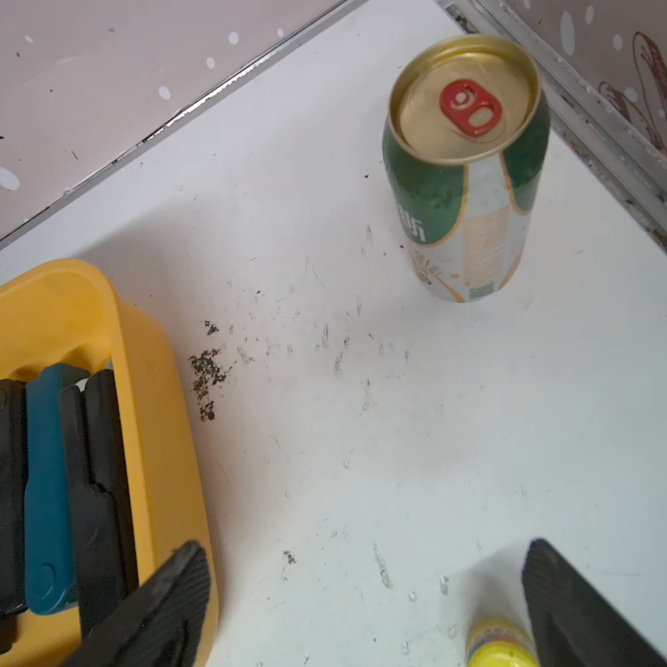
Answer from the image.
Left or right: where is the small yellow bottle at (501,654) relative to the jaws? I'd say right.
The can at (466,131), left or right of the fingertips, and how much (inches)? 1.3 in right.
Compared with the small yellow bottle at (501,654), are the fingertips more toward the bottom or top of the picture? The fingertips are closer to the top edge than the small yellow bottle at (501,654).
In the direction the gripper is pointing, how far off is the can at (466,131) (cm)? Around 9.2 cm forward.
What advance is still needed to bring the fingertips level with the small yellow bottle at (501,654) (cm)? Roughly 2.7 cm ahead of the tips.
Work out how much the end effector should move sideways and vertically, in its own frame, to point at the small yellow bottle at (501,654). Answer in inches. You'd move 2.2 in right and 3.7 in down.
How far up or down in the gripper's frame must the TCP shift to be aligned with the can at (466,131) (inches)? It's 3.5 in up in the gripper's frame.
